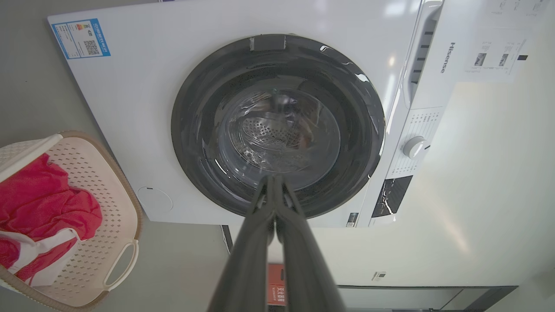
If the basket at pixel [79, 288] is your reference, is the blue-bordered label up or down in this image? Up
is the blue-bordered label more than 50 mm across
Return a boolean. True
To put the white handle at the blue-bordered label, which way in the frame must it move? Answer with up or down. Up
